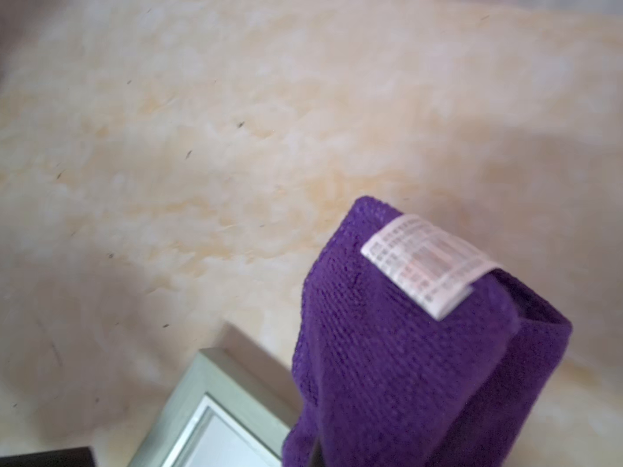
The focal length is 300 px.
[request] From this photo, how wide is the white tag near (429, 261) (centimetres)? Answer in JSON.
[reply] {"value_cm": 1.8}
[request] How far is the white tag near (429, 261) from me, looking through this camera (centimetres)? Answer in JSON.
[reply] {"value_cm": 7.0}
